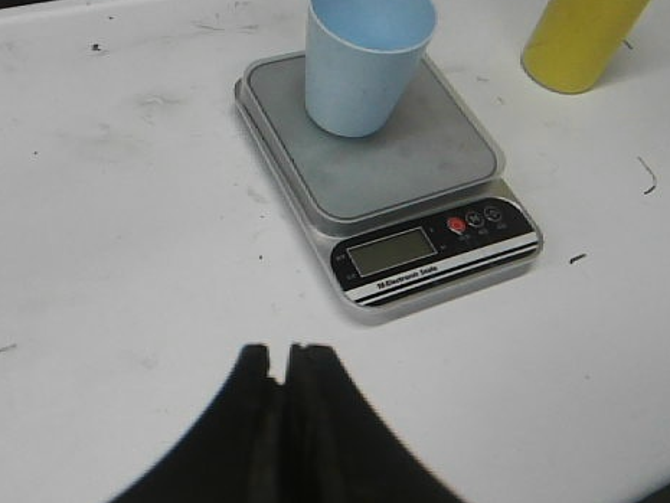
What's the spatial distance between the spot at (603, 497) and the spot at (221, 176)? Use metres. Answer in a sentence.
Measured in 3D, the distance from the spot at (603, 497) to the spot at (221, 176) is 0.296 m.
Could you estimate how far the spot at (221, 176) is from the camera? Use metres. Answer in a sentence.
The camera is separated from the spot at (221, 176) by 0.470 m.
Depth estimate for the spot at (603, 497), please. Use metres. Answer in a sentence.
The image puts the spot at (603, 497) at a depth of 0.395 m.
